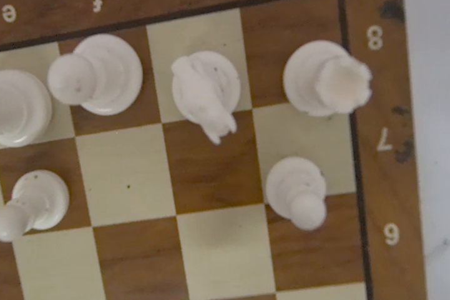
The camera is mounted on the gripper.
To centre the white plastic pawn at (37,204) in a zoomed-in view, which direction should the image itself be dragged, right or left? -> right
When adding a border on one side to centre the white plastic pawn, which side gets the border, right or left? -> left
